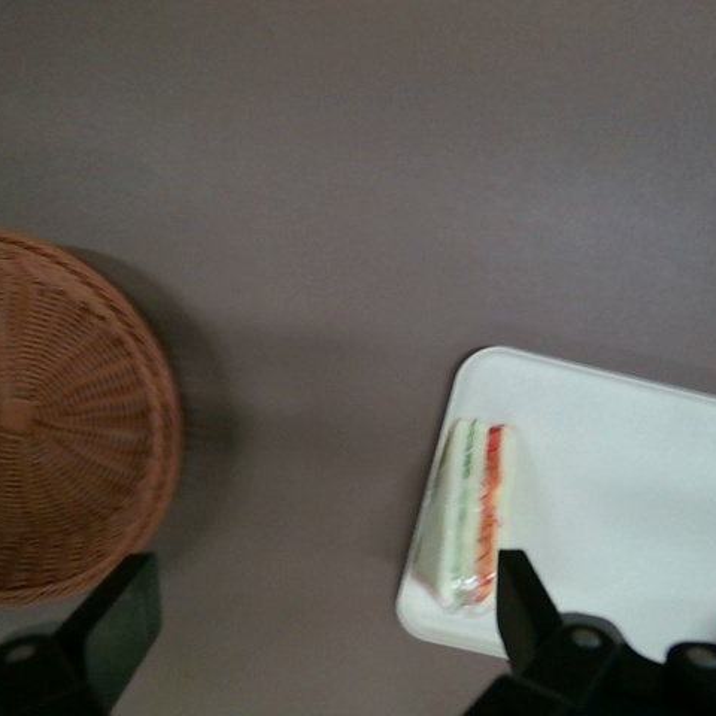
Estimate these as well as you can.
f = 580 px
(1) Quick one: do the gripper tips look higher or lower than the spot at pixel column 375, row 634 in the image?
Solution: The gripper tips are higher in the image.
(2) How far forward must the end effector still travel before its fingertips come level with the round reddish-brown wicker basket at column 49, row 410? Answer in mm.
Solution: The approach depth from the fingertips to the round reddish-brown wicker basket is about 303 mm.
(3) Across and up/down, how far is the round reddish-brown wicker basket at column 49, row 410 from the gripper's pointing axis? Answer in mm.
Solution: Aligning the claw with the round reddish-brown wicker basket at column 49, row 410 in the gripper frame takes 270 mm to the left and 35 mm down.
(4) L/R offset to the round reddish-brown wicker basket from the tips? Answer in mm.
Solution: The TCP must translate sideways to align with the round reddish-brown wicker basket, by 270 mm to the left.
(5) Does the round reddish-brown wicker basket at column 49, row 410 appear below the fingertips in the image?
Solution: No.
